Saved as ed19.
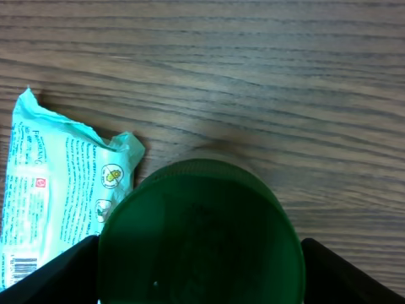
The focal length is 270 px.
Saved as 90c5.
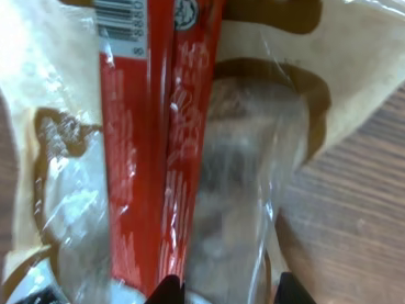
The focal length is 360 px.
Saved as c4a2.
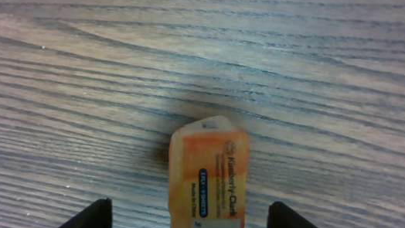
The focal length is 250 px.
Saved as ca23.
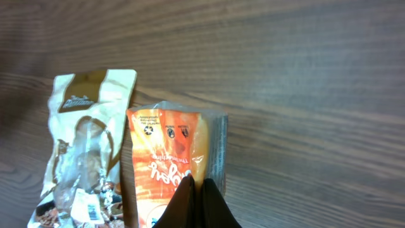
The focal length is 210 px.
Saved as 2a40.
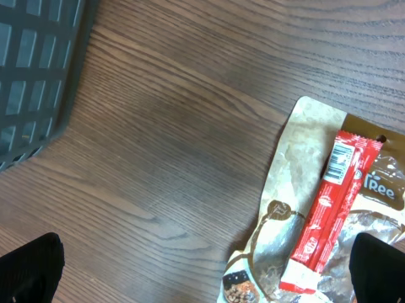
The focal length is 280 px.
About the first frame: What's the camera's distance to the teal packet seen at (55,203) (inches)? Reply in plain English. Depth: 5.9 in.
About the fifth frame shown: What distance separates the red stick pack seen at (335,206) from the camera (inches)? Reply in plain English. I'd say 9.0 in.
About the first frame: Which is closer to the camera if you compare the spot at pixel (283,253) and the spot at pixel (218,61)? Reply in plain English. The spot at pixel (283,253) is in front.
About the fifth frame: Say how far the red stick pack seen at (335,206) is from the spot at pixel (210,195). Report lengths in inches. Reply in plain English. My estimate is 4.7 in.
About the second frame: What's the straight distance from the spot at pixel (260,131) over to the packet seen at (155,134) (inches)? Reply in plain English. It comes to 1.4 in.
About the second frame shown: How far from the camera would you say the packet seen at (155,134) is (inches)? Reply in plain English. It's about 3.9 in away.
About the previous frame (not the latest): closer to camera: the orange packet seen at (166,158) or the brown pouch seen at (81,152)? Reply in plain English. The orange packet is the nearer one.
